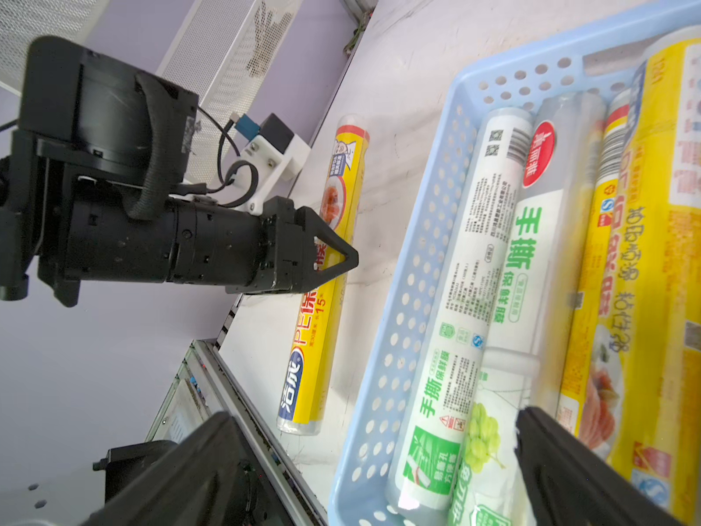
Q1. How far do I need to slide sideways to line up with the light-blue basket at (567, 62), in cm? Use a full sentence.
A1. The side-to-side move that centers the gripper on the light-blue basket is 13.8 cm to the right.

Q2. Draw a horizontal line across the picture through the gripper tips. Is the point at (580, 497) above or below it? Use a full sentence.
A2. In the picture, the point at (580, 497) is below the gripper tips.

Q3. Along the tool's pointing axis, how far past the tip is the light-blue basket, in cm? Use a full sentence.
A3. The forward distance from the fingertips along the gripper's pointing direction to the light-blue basket is 18.7 cm.

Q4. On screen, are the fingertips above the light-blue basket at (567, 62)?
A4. No.

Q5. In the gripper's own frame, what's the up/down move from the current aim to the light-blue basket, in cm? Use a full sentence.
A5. The end-effector-frame vertical offset from the gripper line to the light-blue basket comes out to 11.0 cm up.

